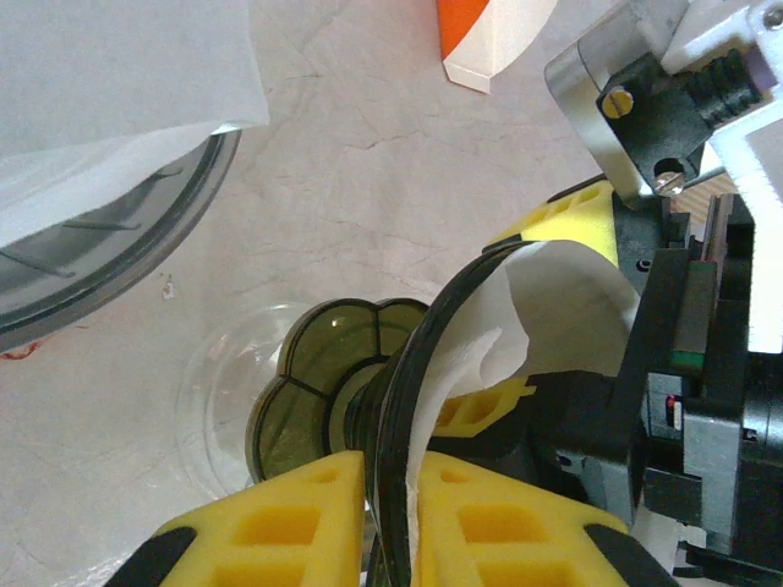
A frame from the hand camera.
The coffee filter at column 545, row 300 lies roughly 7.6 cm from the fingertips.
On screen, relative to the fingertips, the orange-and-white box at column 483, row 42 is higher.
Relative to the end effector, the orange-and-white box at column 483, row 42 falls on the right.
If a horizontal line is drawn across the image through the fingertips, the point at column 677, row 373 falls above it.
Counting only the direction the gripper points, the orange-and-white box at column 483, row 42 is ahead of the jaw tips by 33.1 cm.
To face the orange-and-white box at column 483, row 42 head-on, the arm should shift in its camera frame up.
